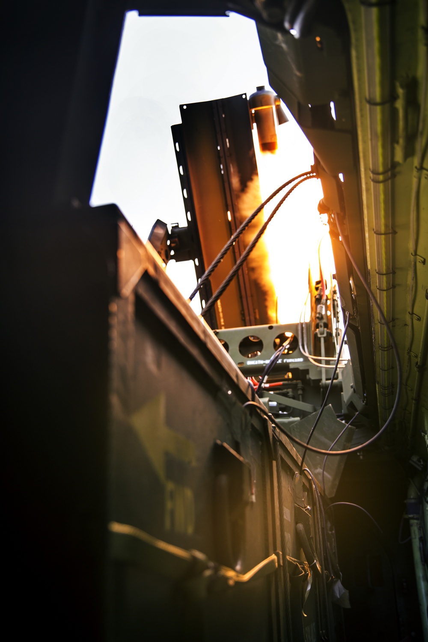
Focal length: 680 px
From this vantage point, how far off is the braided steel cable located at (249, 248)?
Roughly 2.98 m.
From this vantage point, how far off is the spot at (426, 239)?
Roughly 2.51 m.
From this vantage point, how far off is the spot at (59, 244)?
Roughly 1.64 m.
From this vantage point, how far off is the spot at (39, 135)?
Roughly 1.68 m.
